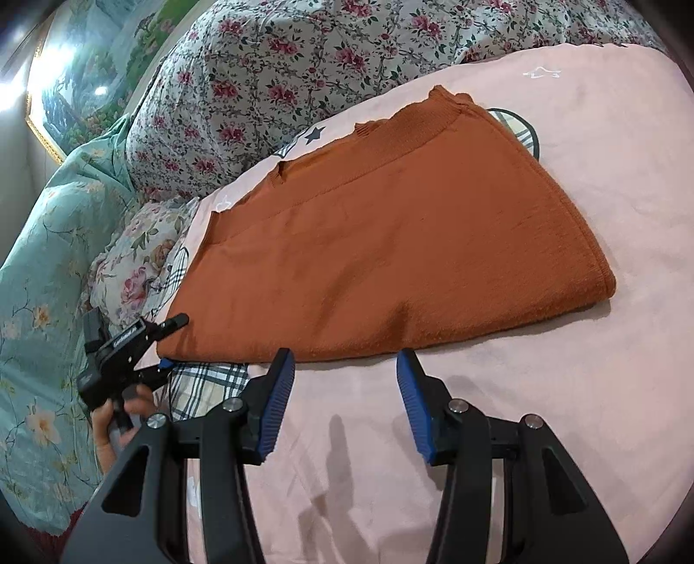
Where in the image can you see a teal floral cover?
[44,282]

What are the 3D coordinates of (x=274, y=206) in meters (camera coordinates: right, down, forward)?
(-0.091, -0.105, 0.331)

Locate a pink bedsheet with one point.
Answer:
(564, 412)

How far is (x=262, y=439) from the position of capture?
0.220ft

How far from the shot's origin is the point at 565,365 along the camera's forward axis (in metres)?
0.087

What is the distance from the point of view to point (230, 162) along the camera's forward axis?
0.501 meters

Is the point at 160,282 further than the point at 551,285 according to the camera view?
Yes

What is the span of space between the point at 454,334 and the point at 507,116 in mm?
232

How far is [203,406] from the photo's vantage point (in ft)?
0.765

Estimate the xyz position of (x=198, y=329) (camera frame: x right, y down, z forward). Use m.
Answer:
(-0.170, 0.051, 0.276)

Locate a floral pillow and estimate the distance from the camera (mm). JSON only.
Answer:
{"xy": [139, 265], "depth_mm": 525}

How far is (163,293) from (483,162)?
63.7 cm

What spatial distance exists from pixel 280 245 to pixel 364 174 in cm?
11.3

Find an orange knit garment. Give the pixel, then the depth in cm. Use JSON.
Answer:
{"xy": [391, 243], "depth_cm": 18.7}

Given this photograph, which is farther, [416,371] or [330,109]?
[330,109]

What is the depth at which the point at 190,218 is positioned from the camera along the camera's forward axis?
561 millimetres

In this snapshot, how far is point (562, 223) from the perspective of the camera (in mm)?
112

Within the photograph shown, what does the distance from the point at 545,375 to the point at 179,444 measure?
0.485 feet

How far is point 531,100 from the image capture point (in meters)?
0.178

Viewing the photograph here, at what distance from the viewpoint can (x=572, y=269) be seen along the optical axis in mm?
99

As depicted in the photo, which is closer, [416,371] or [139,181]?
[416,371]
